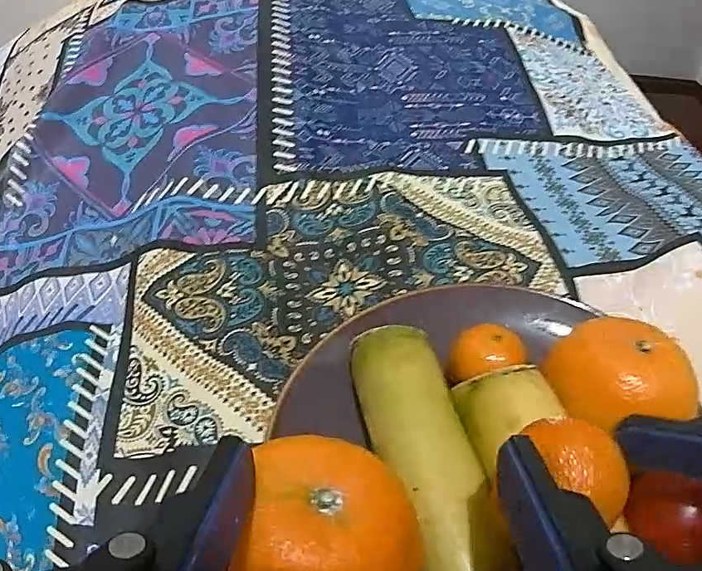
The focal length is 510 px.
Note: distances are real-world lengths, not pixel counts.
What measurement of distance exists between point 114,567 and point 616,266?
10.96 inches

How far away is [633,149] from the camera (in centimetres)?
35.9

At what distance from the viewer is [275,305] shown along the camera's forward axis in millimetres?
252

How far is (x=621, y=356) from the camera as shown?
16.8 centimetres

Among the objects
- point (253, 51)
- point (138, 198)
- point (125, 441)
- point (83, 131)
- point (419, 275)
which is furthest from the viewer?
point (253, 51)

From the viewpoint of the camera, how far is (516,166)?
1.116 feet

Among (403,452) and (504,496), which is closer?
(504,496)

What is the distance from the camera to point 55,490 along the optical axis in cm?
17.5

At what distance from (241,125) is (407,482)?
26.7 cm

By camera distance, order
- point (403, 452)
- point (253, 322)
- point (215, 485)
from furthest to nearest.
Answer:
point (253, 322) → point (403, 452) → point (215, 485)

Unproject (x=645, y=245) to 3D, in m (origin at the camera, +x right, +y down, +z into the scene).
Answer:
(0.178, -0.027, 0.274)

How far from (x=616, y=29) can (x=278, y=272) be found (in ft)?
6.059

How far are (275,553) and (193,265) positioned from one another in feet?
0.600

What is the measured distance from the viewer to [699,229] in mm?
262

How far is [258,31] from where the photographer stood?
377mm

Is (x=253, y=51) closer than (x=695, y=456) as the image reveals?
No

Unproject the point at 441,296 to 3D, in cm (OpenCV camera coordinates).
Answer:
(4.4, 0.5, 24.5)

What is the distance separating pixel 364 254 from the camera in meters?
0.278

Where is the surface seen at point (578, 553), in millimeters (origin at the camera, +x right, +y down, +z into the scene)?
(39, 46, 72)

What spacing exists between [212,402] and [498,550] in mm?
129

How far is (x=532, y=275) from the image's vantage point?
0.267 meters

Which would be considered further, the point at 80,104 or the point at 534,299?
the point at 80,104

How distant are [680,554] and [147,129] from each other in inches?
15.08
